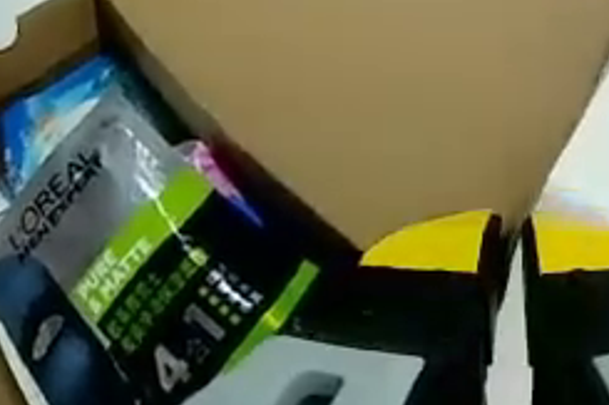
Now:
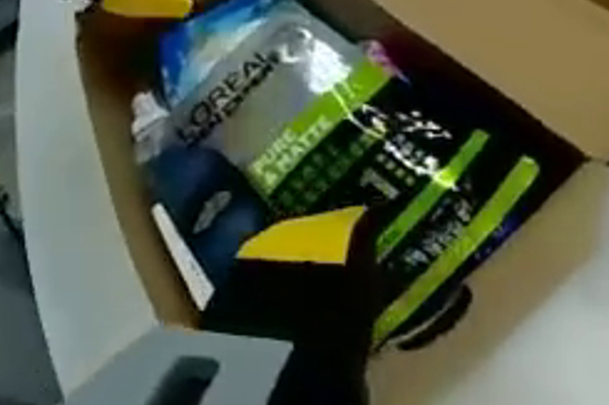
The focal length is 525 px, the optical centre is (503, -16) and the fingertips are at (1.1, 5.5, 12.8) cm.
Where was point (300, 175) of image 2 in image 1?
[124, 305]
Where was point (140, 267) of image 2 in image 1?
out of view
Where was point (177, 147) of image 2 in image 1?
[9, 258]
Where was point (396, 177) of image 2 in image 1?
[220, 315]
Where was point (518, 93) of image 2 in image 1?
[346, 212]
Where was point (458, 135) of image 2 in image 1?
[285, 266]
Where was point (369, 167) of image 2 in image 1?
[192, 302]
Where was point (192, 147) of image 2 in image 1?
[23, 259]
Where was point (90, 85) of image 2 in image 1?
out of view
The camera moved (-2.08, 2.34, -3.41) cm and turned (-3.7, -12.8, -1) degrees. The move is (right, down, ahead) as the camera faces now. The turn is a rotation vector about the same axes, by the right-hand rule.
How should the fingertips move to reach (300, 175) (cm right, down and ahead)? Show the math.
Same point in image 1: (124, 305)
Lens distortion: too large to triangulate
Estimated depth ~ 18.3 cm
Right of the camera ~ -7.9 cm
Down from the camera ~ 7.4 cm
Offset = (right, down, depth) - fingertips = (-7.9, 7.4, 18.3) - (1.1, 5.5, 12.8) = (-9.0, 1.9, 5.5) cm
Is that point where the fingertips would close? no
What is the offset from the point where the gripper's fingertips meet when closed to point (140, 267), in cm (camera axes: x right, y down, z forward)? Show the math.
Same point in image 1: out of view, so can't triangulate
Estimated depth ~ 13.6 cm
Right of the camera ~ -13.2 cm
Down from the camera ~ 10.3 cm
Offset = (right, down, depth) - fingertips = (-13.2, 10.3, 13.6) - (1.1, 5.5, 12.8) = (-14.3, 4.8, 0.8) cm
Is that point where the fingertips would close? no
